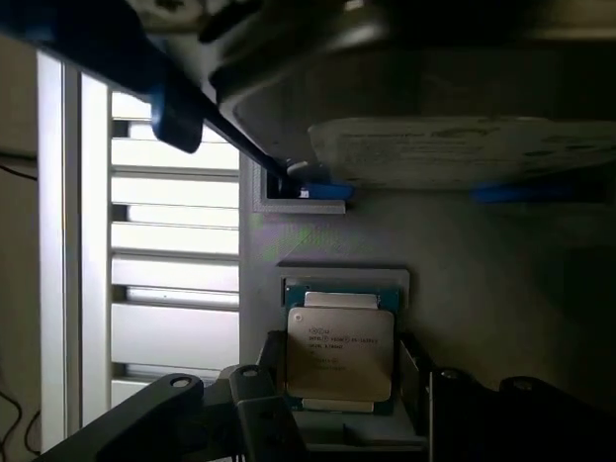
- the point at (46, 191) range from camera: 18.8 cm
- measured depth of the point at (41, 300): 19.8 cm
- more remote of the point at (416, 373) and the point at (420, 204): the point at (420, 204)
